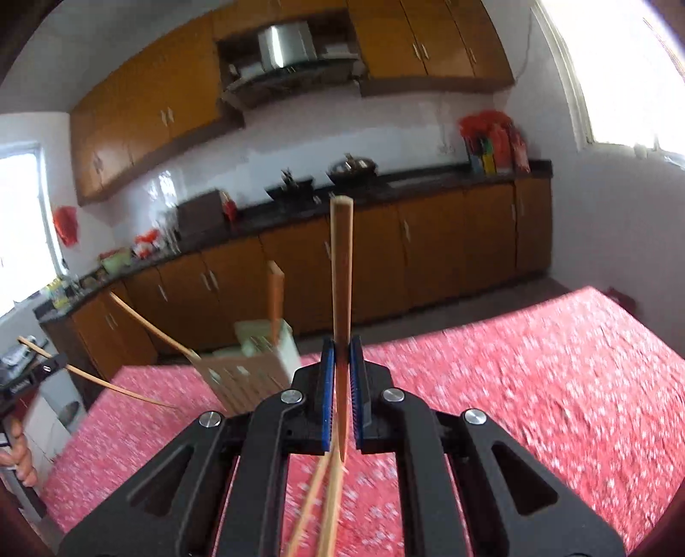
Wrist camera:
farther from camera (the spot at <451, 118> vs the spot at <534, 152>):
the spot at <451, 118>
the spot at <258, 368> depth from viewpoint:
28 centimetres
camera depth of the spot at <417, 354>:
42 centimetres
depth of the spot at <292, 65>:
113 centimetres
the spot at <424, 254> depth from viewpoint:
147 centimetres
